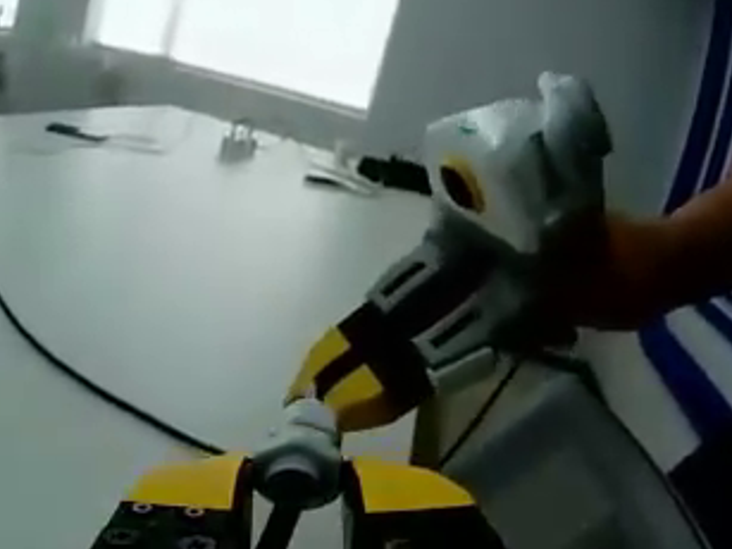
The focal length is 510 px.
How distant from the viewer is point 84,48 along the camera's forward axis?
2462 millimetres

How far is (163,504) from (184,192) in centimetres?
96.7

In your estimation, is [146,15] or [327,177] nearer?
[327,177]

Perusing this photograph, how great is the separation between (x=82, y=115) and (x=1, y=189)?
852mm

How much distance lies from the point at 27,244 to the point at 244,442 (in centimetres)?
41.0

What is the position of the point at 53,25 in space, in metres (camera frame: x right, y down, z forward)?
(-1.920, -1.551, 2.427)

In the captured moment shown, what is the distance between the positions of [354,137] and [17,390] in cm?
220.6

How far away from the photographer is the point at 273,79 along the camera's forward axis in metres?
2.403

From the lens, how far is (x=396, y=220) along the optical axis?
1.296 m

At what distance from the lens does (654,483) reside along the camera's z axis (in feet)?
0.780

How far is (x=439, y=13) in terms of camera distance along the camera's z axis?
213.2 centimetres

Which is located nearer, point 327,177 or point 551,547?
point 551,547

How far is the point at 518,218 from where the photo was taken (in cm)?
21.1

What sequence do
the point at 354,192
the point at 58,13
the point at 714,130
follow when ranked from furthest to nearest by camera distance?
the point at 58,13, the point at 714,130, the point at 354,192

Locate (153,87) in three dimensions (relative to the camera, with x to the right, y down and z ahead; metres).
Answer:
(-1.176, -1.049, 2.512)

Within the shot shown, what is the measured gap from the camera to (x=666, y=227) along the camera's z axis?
262mm

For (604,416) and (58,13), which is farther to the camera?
(58,13)

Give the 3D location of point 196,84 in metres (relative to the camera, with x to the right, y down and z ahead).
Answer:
(-0.896, -1.019, 2.468)

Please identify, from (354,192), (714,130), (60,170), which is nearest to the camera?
(60,170)

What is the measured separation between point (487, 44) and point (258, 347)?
2079mm

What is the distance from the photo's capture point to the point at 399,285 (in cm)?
27.8

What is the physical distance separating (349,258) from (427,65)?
1649 mm

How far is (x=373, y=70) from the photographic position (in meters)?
2.303
